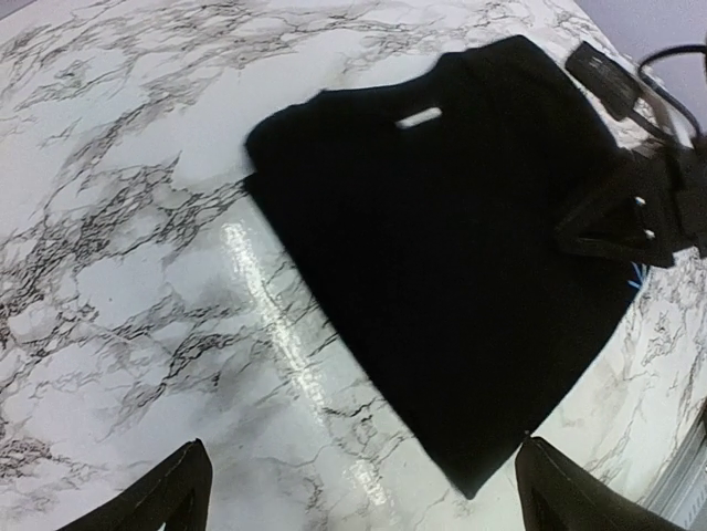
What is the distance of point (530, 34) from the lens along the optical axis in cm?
33.3

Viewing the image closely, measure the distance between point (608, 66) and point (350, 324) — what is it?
21.8 centimetres

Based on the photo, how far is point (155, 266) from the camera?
0.19m

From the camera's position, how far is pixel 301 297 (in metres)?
0.20

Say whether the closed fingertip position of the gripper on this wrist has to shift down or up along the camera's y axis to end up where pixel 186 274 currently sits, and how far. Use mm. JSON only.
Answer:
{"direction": "up", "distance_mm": 52}

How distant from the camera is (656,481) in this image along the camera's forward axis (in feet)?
0.78

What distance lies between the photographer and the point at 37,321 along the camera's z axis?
6.38 inches

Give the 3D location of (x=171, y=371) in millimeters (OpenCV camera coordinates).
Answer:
(-101, 53, 178)

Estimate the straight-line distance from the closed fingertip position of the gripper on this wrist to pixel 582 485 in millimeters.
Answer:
57

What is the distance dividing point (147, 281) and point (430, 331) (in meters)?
0.17

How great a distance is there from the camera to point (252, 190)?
21.3 cm

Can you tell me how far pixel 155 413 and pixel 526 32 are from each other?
1.589 ft

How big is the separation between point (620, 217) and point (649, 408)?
7.81 inches

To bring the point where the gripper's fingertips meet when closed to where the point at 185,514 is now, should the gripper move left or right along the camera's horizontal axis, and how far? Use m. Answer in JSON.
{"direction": "left", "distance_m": 0.048}

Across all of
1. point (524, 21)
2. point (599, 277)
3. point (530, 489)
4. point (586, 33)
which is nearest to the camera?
point (530, 489)

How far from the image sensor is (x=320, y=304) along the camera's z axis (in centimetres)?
20.7

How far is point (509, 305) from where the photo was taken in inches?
9.11

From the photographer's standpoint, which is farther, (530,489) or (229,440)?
(229,440)

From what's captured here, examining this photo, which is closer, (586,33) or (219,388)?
(219,388)

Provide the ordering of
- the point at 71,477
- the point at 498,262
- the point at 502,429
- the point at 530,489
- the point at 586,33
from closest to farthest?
the point at 530,489 < the point at 71,477 < the point at 502,429 < the point at 498,262 < the point at 586,33

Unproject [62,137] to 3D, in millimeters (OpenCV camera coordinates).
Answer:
(-206, -93, 189)

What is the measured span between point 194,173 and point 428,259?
15.3 centimetres

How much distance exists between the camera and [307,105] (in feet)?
0.78

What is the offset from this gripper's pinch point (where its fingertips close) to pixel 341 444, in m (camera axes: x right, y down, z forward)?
(-0.011, 0.041, 0.098)

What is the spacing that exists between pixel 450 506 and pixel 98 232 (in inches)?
10.61

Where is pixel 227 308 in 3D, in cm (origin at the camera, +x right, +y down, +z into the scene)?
(-7.3, 1.9, 19.4)

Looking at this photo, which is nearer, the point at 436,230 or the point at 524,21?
the point at 436,230
